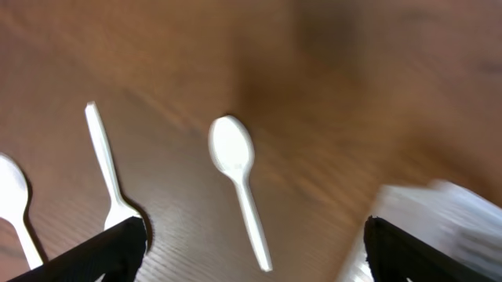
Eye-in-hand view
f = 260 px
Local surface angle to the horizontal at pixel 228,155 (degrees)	6
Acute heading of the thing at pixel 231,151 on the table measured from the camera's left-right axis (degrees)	68
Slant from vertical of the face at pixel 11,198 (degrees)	89
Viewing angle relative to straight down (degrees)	7
